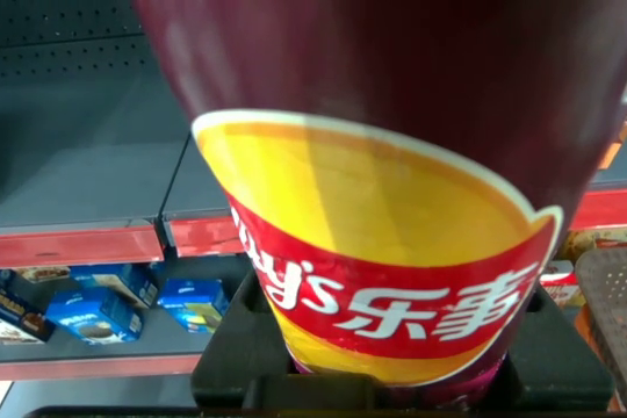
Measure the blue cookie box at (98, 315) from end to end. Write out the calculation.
Real size ≈ 15.8 cm
Edge pixels: (61, 292), (136, 340)
Size in the image = sqrt((136 - 61)^2 + (340 - 292)^2) = 89 px
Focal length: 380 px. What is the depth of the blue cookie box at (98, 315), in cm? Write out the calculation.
Distance from the camera = focal length * real size / size in the image = 380 * 15.8 / 89 = 67.5 cm
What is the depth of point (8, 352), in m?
0.753
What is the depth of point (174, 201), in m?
0.410
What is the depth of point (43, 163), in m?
0.474
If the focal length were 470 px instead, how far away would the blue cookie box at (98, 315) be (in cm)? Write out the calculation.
Distance from the camera = focal length * real size / size in the image = 470 * 15.8 / 89 = 83.4 cm
